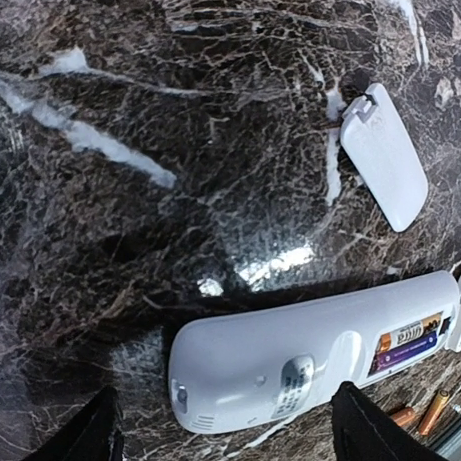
### What vertical jog, in the gripper's frame, puts the fingertips in line with the battery at 441,400?
Down: 12cm.

### How far left or right of the fingertips is the battery at 441,400?
Right: 17cm.

### How far in front of the tool tip does the battery at 441,400 sit along the gripper's pointing direction, ignoring sideways offset?
7cm.

